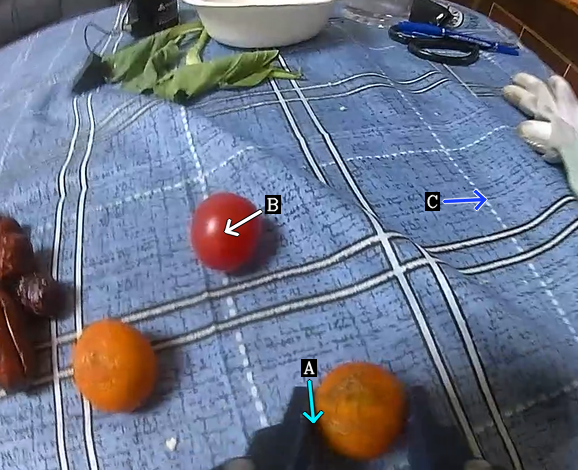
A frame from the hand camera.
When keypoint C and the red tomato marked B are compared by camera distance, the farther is keypoint C.
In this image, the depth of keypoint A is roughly 104 millimetres.
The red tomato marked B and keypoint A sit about 75 millimetres from each other.
